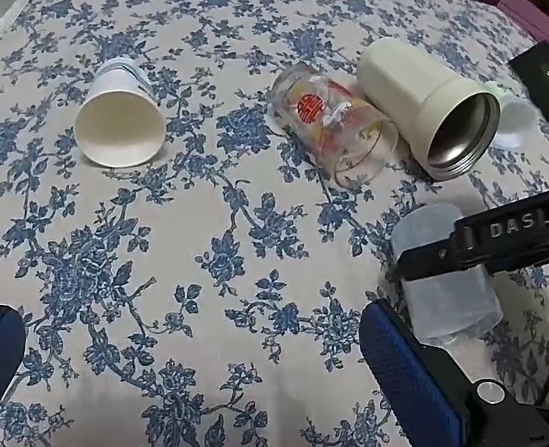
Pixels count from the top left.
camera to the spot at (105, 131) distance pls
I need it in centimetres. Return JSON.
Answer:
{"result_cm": 29}
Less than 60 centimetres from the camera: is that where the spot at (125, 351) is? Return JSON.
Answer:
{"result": true}
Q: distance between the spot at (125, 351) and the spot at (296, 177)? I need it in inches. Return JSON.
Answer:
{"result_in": 7}
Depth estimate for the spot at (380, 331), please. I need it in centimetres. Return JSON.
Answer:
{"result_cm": 11}
